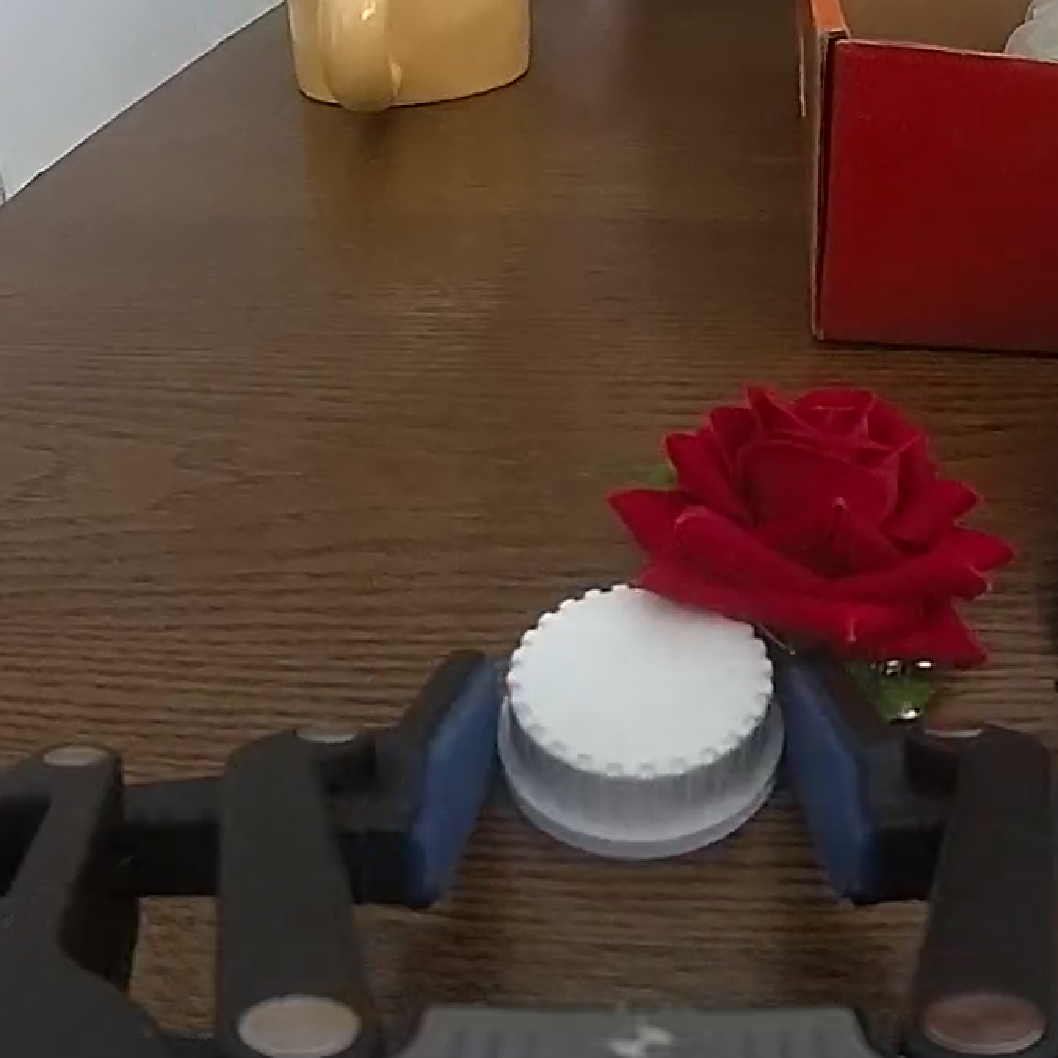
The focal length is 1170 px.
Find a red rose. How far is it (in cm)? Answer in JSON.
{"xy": [804, 522], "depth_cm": 16.6}
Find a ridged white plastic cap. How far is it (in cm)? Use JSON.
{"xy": [638, 740], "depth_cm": 14.3}
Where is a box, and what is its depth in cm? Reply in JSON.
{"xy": [986, 196], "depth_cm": 23.8}
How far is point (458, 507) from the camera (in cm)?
21.7
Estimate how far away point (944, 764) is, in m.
0.102
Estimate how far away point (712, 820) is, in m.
0.144
